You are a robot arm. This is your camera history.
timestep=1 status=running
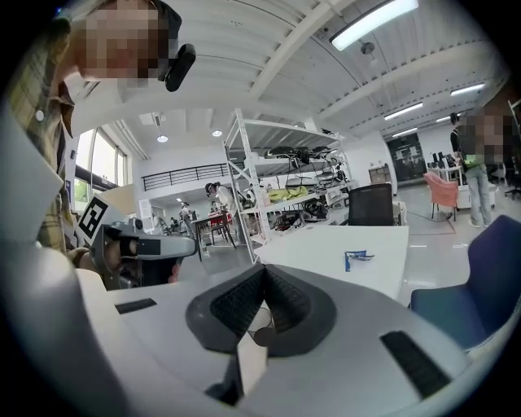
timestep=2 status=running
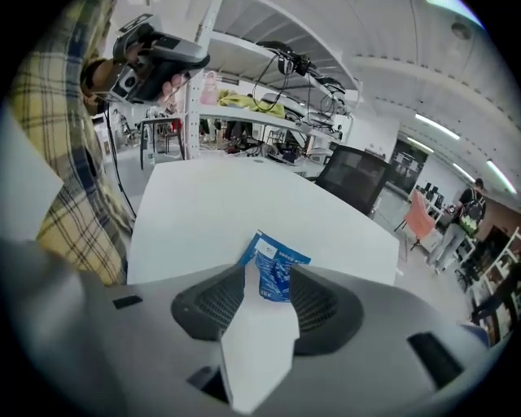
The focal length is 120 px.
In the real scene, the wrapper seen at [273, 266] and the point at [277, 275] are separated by 15 mm, point to point.
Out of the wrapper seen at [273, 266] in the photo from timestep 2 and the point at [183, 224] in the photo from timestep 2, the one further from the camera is the point at [183, 224] in the photo from timestep 2.
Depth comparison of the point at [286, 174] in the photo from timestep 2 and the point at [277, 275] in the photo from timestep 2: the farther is the point at [286, 174] in the photo from timestep 2.
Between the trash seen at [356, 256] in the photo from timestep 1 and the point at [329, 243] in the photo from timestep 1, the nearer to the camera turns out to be the trash seen at [356, 256] in the photo from timestep 1.
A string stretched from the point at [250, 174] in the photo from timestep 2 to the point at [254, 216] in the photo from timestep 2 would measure 252 mm.
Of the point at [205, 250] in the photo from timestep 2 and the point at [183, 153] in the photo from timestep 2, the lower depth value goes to the point at [205, 250] in the photo from timestep 2.
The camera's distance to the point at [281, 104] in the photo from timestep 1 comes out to 1969 mm.
